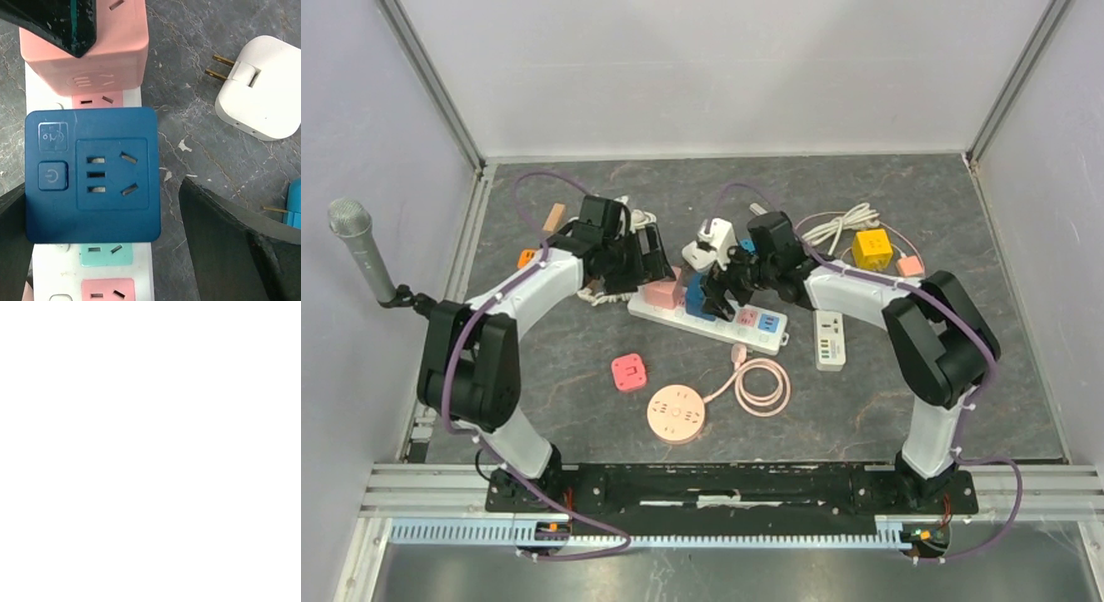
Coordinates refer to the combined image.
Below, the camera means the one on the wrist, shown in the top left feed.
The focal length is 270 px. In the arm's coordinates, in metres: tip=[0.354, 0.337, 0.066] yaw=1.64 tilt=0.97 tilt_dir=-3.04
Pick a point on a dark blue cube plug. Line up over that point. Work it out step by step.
Dark blue cube plug: at (92, 172)
Spot straight below the gripper: (110, 181)
Error right in the picture ≈ -0.007 m
Error up in the picture ≈ 0.004 m
Picture right, in the arm's axes = (cos(yaw), sin(yaw)) = (cos(1.64), sin(1.64)) = (-0.069, 0.998)
Picture up, in the arm's axes = (-sin(yaw), cos(yaw)) = (-0.998, -0.069)
Move = error right * picture right + error up * picture up = -0.007 * (-0.069, 0.998) + 0.004 * (-0.998, -0.069) = (-0.004, -0.007) m
New position = tip + move = (0.354, 0.337) + (-0.004, -0.007) = (0.350, 0.330) m
Distance to move = sqrt((-0.004)^2 + (-0.007)^2) = 0.008 m
Already lined up (within 0.02 m)? 0.008 < 0.02, so yes
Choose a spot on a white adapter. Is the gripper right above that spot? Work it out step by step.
White adapter: at (268, 88)
Spot straight below the gripper: (110, 181)
Error right in the picture ≈ 0.107 m
Error up in the picture ≈ 0.064 m
Picture right, in the arm's axes = (cos(yaw), sin(yaw)) = (cos(1.64), sin(1.64)) = (-0.069, 0.998)
Picture up, in the arm's axes = (-sin(yaw), cos(yaw)) = (-0.998, -0.069)
Move = error right * picture right + error up * picture up = 0.107 * (-0.069, 0.998) + 0.064 * (-0.998, -0.069) = (-0.071, 0.102) m
New position = tip + move = (0.354, 0.337) + (-0.071, 0.102) = (0.283, 0.439) m
Distance to move = sqrt((-0.071)^2 + 0.102^2) = 0.124 m
Lined up (within 0.02 m)? 0.124 >= 0.02, so no
